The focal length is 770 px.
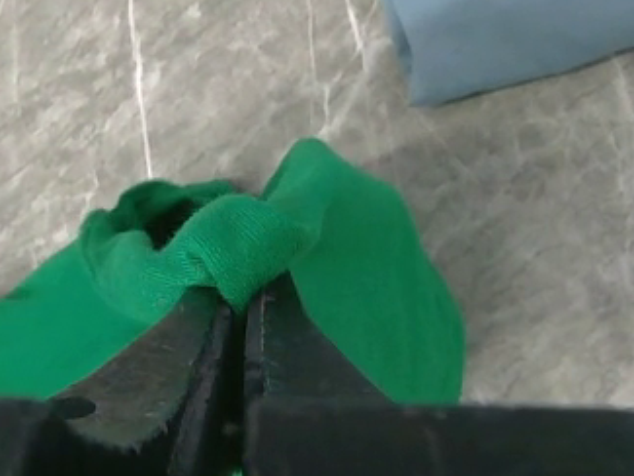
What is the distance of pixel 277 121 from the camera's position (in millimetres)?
365

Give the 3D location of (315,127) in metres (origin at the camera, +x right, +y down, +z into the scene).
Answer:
(-0.001, -0.052, 0.360)

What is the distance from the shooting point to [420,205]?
0.34 meters

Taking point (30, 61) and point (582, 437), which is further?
point (30, 61)

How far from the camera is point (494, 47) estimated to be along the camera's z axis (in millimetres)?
309

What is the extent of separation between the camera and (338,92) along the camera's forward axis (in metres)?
0.36

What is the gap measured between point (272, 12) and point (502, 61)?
118mm

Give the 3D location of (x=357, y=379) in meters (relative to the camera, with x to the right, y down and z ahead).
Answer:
(0.004, 0.016, 0.088)

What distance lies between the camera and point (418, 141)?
0.35 meters

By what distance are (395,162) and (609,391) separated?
0.13 meters

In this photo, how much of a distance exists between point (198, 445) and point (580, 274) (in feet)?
1.00

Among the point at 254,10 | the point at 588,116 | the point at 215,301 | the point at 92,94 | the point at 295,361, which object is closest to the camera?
the point at 295,361

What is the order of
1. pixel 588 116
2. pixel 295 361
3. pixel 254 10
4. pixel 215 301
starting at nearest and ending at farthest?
pixel 295 361
pixel 215 301
pixel 588 116
pixel 254 10

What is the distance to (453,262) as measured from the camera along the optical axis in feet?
1.11

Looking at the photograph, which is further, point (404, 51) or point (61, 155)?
point (61, 155)

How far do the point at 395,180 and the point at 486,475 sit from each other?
0.32m

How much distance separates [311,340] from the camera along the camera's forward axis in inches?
3.92

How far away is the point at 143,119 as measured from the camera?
0.39 meters

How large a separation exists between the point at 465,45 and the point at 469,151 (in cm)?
5.0

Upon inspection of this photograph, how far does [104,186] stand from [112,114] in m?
0.04

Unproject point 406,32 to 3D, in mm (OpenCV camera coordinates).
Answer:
(37, -86, 317)

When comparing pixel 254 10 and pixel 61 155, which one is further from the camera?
pixel 61 155

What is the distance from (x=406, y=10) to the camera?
1.033 ft
